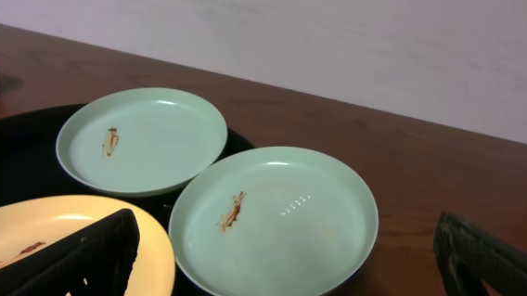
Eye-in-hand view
What depth would a depth sensor at the camera report for the back plate at (x=142, y=140)? No need to be exact. Don't use digits.
thirty-six centimetres
Along the approach direction, how far is the yellow plate at (x=79, y=215) past the fingertips? No need to be exact. Don't use digits.
thirteen centimetres
Is the back plate at (x=142, y=140) leftward or rightward of the gripper?
left
